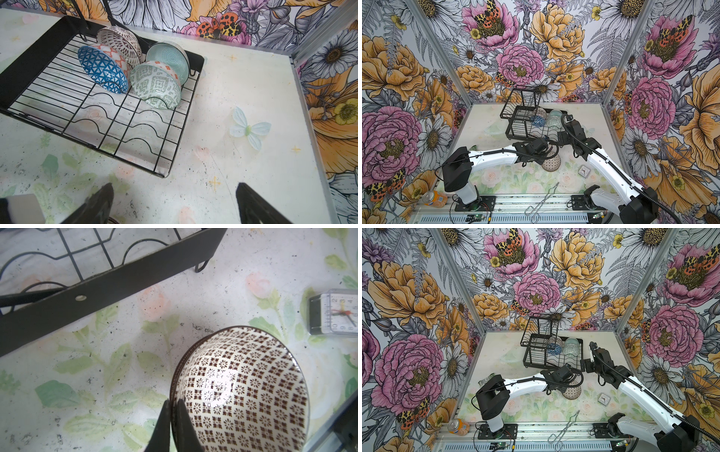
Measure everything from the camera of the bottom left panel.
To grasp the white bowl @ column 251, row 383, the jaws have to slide right.
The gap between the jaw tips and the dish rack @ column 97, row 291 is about 114 mm.
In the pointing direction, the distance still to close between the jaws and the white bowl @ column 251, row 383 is 38 mm.
